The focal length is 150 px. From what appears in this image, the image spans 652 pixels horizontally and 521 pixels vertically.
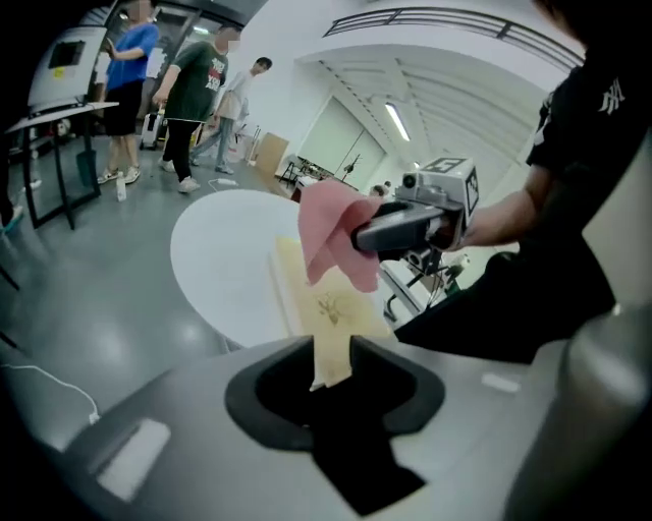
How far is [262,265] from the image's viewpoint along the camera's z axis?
246mm

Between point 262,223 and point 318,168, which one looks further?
point 318,168

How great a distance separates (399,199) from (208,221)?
318 millimetres

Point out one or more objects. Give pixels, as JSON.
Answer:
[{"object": "small emblem", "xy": [328, 306]}]

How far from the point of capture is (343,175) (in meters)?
5.041

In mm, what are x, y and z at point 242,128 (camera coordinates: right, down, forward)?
(-1667, -2507, 2149)

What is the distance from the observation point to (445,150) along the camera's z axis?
8.599 ft

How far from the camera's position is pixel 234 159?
2484 mm

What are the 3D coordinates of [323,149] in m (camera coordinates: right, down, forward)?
(-0.213, -3.339, 4.016)

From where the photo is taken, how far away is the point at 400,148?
14.499 feet

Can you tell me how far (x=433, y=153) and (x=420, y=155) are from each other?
782mm

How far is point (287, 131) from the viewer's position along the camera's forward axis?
299.5 centimetres

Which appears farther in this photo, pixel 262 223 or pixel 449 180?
pixel 262 223

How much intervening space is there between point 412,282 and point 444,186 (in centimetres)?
108.6

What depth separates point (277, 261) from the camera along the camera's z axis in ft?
0.887

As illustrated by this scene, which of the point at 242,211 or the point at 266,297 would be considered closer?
the point at 266,297

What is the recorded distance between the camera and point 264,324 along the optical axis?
7.02 inches

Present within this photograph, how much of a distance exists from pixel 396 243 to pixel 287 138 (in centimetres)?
437.8
